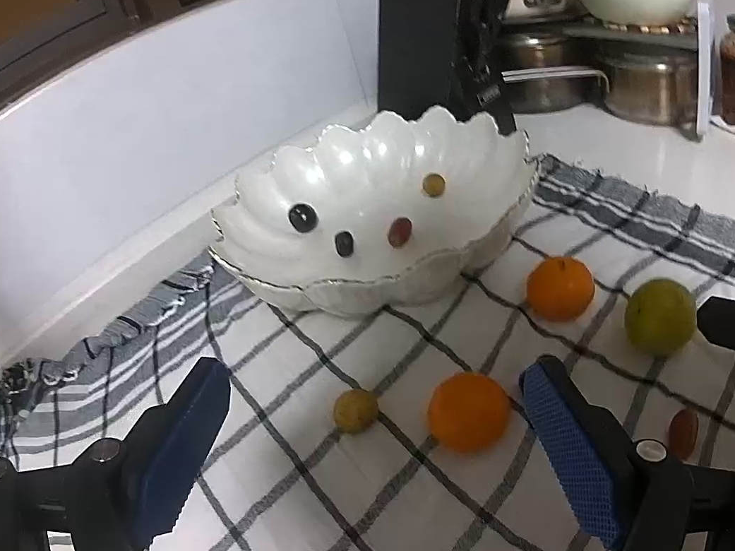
(1) The small yellow fruit near 356,410: how wide? Round it.
Solution: 3 centimetres
(2) Work out whether the small yellow fruit near 356,410 or the checked cloth near 395,543 is the more distant one.
Solution: The small yellow fruit
(3) For the green fruit near 660,315 and the white scalloped bowl near 473,218, whose distance to the camera is larger?
Solution: The white scalloped bowl
